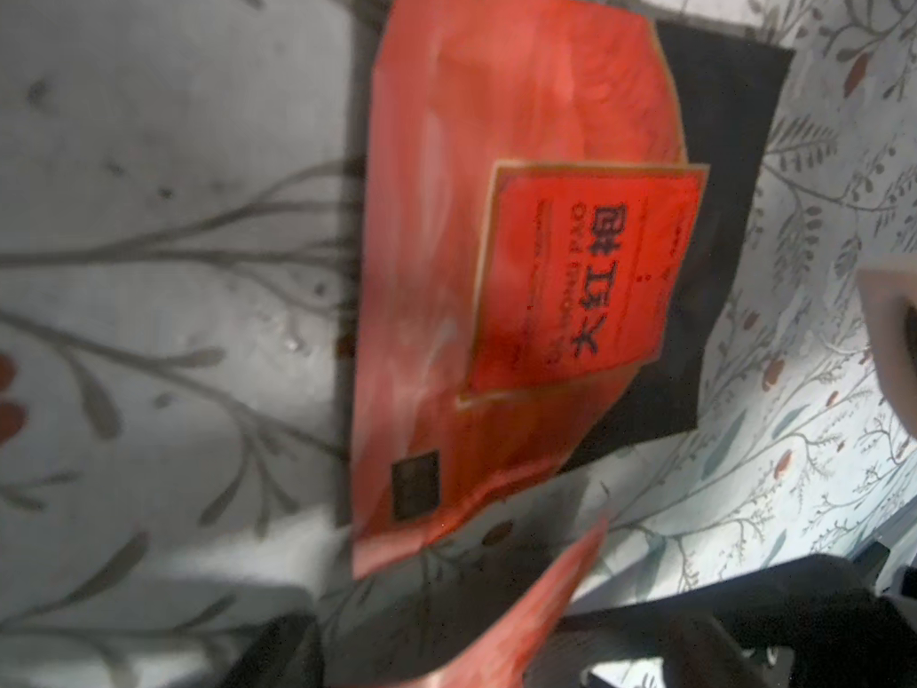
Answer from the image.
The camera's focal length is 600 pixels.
How far to the left or right of where the gripper is pointing is the end red tea bag at (570, 126)? Measure in cm. Use signs: + is right.
=> 1.3
In the direction the gripper is pointing, how far off is the end red tea bag at (570, 126)? Measure in cm.
=> 2.7
